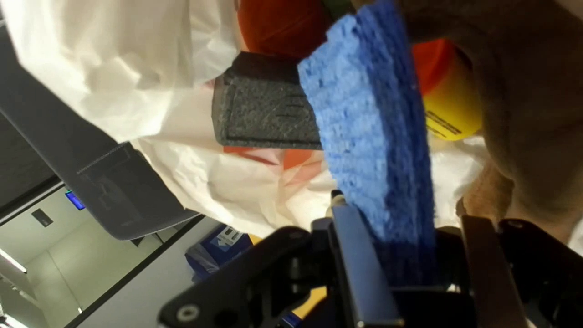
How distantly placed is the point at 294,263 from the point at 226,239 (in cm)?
340.8

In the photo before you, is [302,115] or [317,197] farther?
[317,197]

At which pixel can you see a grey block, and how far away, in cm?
[264,109], 18.8 cm

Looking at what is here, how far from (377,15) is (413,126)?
0.103ft

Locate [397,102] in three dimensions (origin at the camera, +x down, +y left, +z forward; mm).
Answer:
(-18, -29, 92)

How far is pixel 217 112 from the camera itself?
188 mm

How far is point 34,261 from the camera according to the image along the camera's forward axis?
3.142 m

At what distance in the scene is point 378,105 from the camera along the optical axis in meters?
0.093

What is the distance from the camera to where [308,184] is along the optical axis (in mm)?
269

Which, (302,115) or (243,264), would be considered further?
(302,115)

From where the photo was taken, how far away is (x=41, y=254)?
318.1cm

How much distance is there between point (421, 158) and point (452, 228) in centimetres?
5.0

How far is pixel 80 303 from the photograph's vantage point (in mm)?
2999

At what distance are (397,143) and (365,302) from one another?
0.143 ft

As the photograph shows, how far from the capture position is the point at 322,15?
0.187 meters

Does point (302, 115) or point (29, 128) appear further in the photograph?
point (29, 128)

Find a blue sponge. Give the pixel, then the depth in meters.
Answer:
[360,123], 0.104 meters

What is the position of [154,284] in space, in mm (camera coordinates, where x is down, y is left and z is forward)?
(1125, 1314, 3180)

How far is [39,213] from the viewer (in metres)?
3.136

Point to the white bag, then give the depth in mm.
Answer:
(182, 178), 242 mm
